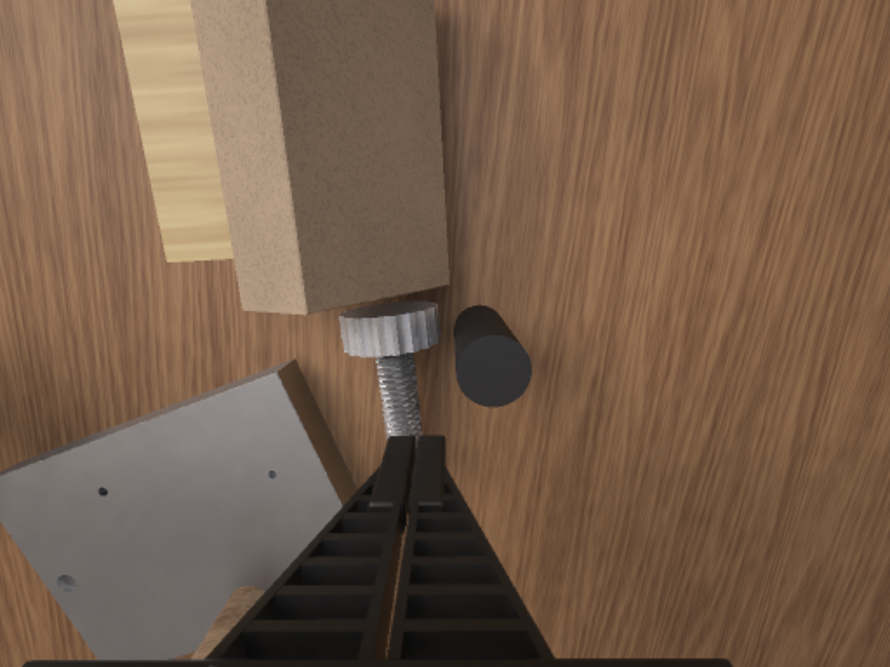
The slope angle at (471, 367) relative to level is 0 degrees.
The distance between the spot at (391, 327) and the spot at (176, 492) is 159 mm.
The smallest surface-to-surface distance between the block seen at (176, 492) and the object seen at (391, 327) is 34 mm.
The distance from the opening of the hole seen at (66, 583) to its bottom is 4 mm.
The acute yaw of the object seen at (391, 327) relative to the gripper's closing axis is 86 degrees.
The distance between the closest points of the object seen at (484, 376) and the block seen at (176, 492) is 89 mm.
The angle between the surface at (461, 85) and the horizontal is 0 degrees.
